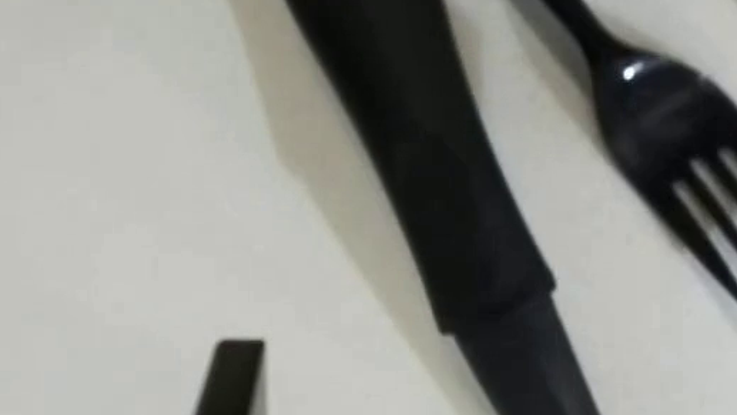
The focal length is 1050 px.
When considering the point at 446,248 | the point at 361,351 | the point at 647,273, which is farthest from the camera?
the point at 361,351

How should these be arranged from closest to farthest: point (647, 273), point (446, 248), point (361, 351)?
point (446, 248) → point (647, 273) → point (361, 351)

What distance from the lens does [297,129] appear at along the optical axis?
0.737ft

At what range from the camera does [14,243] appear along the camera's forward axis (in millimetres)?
251

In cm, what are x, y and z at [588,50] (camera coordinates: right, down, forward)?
(4.0, -2.9, 19.4)

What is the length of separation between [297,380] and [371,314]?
25mm

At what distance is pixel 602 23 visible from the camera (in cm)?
20.4

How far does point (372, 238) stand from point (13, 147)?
0.088 meters

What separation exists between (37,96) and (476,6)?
10.2cm

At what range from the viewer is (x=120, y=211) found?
24.1 cm

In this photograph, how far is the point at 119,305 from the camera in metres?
0.247

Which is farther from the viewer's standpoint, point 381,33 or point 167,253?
point 167,253

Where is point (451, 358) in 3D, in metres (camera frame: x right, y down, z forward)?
(0.018, 0.033, 0.228)

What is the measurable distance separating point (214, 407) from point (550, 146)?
4.12 inches

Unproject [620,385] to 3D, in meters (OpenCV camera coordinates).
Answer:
(0.053, 0.038, 0.220)

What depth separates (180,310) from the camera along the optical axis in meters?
0.243

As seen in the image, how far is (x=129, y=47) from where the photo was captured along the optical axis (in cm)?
23.0

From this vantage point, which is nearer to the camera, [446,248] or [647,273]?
[446,248]

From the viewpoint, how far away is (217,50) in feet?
0.739

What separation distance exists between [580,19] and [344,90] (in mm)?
45

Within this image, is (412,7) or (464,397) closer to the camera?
(412,7)

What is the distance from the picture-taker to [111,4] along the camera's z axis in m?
0.229
